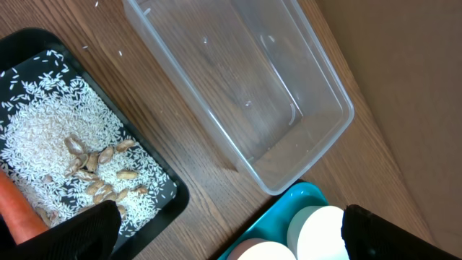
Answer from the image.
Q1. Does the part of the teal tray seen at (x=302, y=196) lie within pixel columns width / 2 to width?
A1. yes

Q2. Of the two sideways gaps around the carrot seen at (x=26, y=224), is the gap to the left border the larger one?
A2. no

